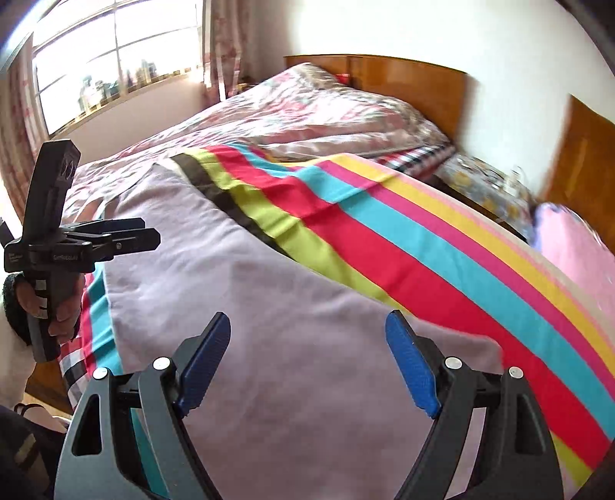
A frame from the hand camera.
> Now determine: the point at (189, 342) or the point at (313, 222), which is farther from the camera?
point at (313, 222)
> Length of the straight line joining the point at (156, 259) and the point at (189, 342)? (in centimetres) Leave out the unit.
23.1
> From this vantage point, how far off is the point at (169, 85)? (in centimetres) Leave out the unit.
141.2
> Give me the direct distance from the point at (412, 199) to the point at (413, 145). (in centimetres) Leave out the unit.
85.7
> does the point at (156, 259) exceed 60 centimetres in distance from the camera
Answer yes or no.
no
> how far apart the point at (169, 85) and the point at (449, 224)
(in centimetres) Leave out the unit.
233.3
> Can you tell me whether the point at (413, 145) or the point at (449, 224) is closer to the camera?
point at (449, 224)
